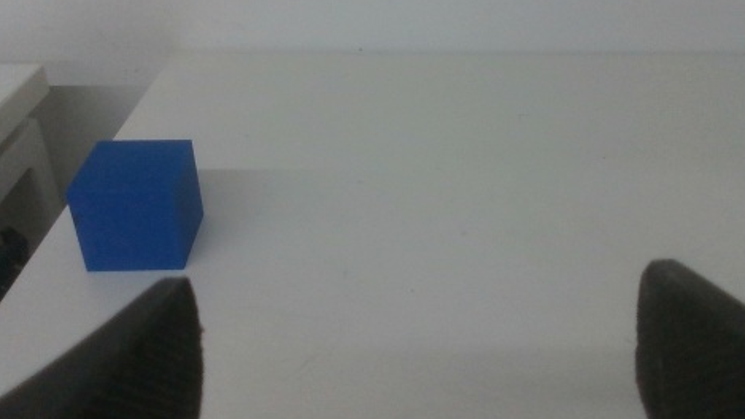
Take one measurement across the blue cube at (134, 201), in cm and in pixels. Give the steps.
Actual size ≈ 6.9 cm
Edge pixels: (133, 142), (136, 269)
Size in the image = sqrt((136 - 133)^2 + (269 - 142)^2) = 127 px
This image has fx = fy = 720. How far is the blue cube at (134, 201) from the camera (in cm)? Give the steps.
Distance from the camera = focal length * actual size / size in the image = 720 * 6.9 / 127 = 39.1 cm
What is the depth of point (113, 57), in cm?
65.6
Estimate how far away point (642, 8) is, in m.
0.614
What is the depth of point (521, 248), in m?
0.400
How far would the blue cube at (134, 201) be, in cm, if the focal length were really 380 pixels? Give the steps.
Distance from the camera = focal length * actual size / size in the image = 380 * 6.9 / 127 = 20.6 cm
